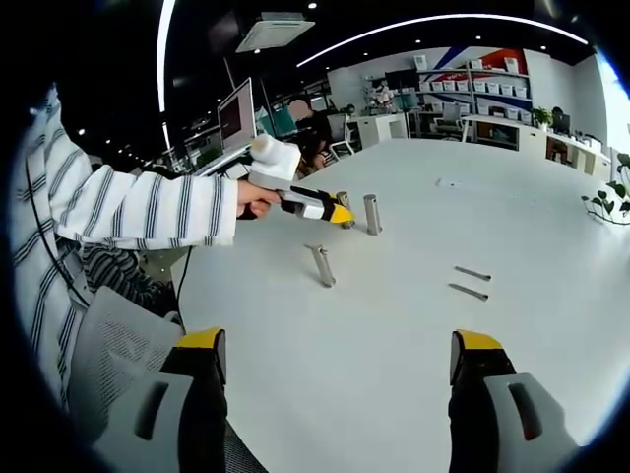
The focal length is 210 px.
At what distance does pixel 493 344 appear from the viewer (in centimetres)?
6.4

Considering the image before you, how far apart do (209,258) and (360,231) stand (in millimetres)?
338

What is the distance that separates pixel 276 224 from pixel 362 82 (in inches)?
234.75

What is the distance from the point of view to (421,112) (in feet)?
13.376

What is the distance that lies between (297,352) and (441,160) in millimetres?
684

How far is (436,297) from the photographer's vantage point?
211mm

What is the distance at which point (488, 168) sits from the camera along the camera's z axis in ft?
1.522

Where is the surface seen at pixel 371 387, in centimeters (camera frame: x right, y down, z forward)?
(3.9, 13.2, 15.0)

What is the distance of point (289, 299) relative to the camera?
26.8 centimetres

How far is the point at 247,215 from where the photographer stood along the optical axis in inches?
12.02

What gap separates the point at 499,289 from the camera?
0.604ft

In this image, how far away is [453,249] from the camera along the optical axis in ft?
0.860

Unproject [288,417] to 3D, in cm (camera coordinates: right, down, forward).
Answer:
(-3.6, 16.3, 13.8)

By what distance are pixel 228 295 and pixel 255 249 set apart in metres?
0.118

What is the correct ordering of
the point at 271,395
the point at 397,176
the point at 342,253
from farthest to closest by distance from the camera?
the point at 397,176, the point at 342,253, the point at 271,395

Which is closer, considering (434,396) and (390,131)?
(434,396)

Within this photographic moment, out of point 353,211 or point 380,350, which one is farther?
point 353,211
